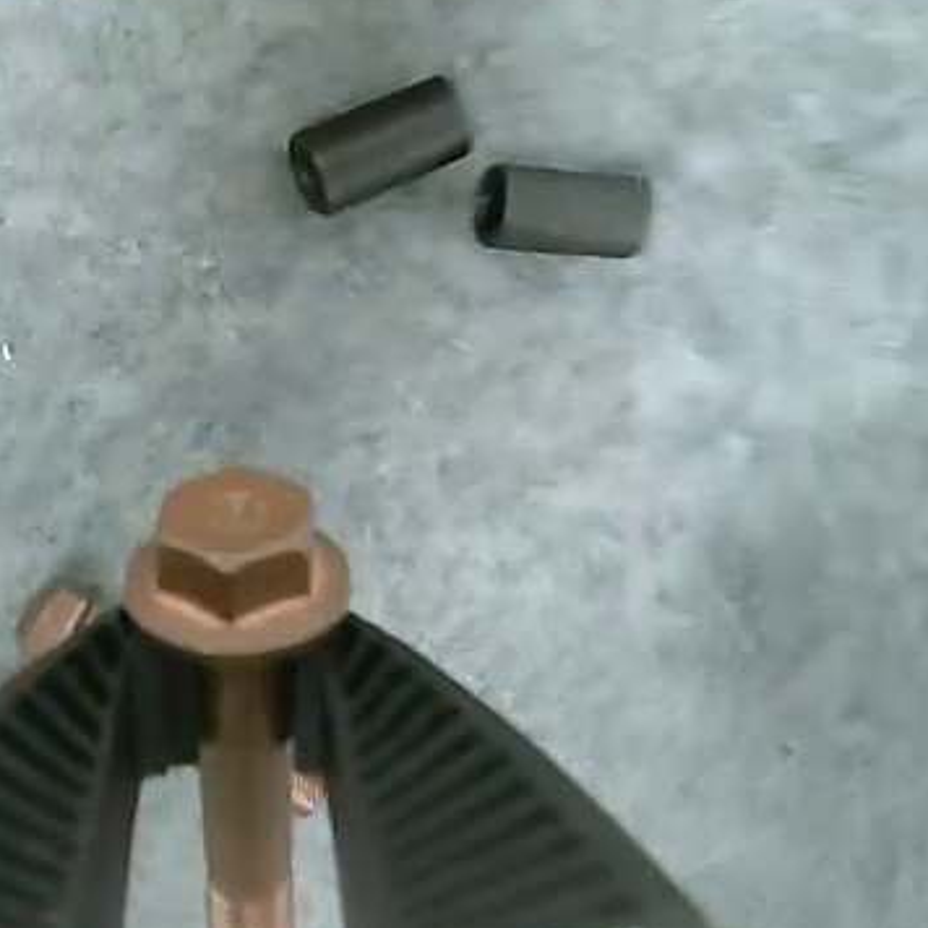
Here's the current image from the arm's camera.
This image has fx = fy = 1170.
### How long do you think the loose sleeves at (379,144) is? Round it. Say it as you would aloud.
Four centimetres

### the depth at the copper bolt at (235,582)? Round it. Say it as you would aloud.
Eleven centimetres

### Where along the depth axis is the loose sleeves at (379,144), counting from the camera? Round it. Say it as you would aloud.
Twenty-four centimetres

### From this photo, how wide is the loose sleeves at (379,144)? Round it. Say it as you would aloud.
Two centimetres

